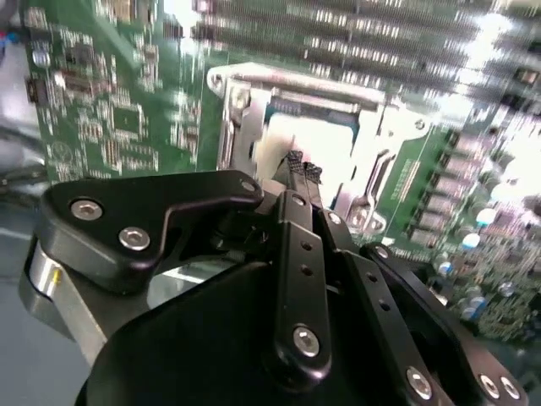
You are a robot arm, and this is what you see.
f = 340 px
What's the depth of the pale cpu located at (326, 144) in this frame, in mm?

154 millimetres

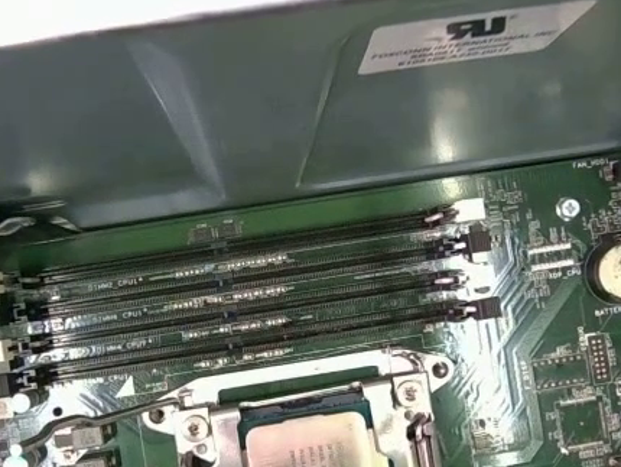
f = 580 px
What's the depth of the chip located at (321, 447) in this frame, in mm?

176 millimetres

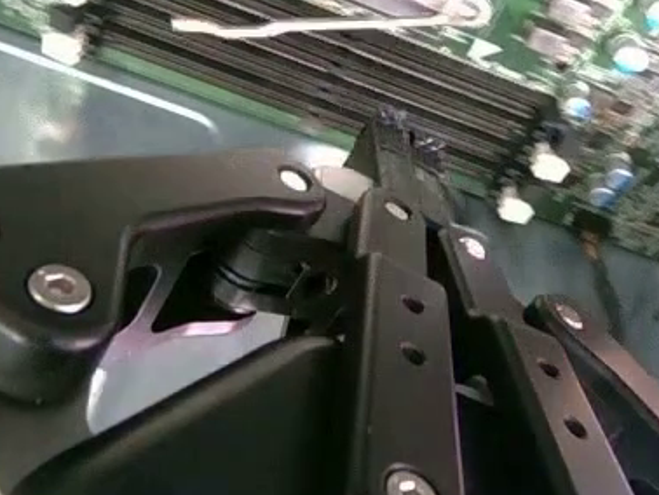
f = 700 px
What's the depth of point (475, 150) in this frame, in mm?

222 millimetres

